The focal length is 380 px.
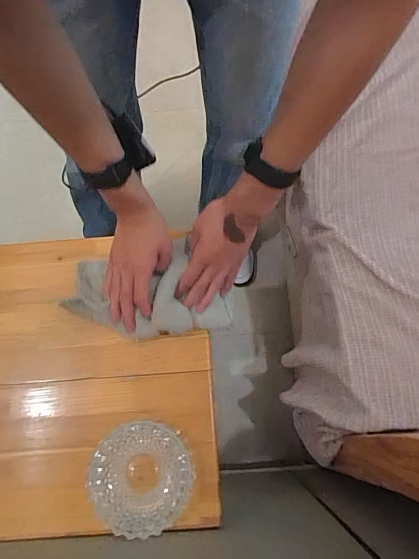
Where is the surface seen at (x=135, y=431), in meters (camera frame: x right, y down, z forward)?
(-0.095, 0.195, 0.495)

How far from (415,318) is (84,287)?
0.504 metres

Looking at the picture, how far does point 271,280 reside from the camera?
3.927 ft

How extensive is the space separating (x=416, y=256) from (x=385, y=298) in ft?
0.316

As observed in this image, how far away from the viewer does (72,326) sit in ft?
1.846

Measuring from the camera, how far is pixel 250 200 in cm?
45.3

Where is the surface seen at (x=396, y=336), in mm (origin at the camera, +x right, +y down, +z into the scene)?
(285, 87, 588)

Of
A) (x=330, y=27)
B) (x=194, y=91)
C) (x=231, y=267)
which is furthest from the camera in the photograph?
(x=194, y=91)

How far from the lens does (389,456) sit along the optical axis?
445 mm

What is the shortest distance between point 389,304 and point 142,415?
0.411 meters

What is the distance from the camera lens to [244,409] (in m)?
1.074

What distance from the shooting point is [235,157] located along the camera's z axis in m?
0.781

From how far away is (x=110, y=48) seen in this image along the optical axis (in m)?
0.550

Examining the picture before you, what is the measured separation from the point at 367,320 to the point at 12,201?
126.8 centimetres

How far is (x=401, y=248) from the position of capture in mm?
644

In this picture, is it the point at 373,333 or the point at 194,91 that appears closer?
the point at 373,333

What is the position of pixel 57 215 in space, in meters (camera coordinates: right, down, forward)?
(-0.563, -0.237, 1.419)

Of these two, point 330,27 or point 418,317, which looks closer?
point 330,27

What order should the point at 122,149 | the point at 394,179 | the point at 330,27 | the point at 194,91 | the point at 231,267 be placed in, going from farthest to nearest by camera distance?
the point at 194,91
the point at 394,179
the point at 231,267
the point at 122,149
the point at 330,27

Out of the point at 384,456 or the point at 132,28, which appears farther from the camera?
the point at 132,28

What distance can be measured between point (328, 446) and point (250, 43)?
647 mm

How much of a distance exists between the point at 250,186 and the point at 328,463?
0.521 metres

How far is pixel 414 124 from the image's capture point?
742mm
